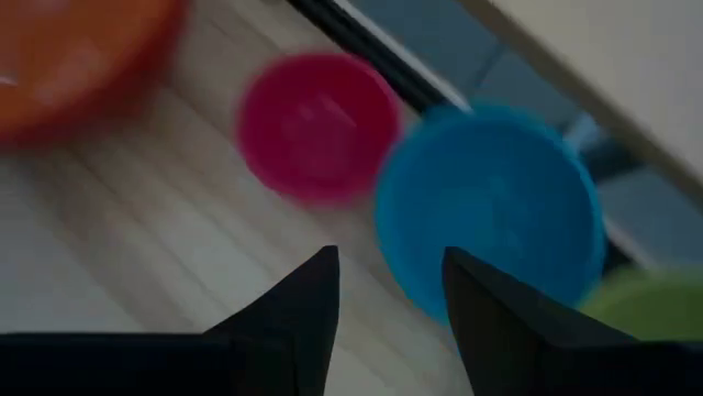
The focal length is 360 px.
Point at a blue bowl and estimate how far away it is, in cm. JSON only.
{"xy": [487, 190], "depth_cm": 26.8}
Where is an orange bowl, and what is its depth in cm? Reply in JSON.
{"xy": [101, 76], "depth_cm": 18.9}
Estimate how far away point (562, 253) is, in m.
0.23
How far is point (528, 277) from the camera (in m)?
0.24
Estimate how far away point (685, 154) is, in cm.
29.5
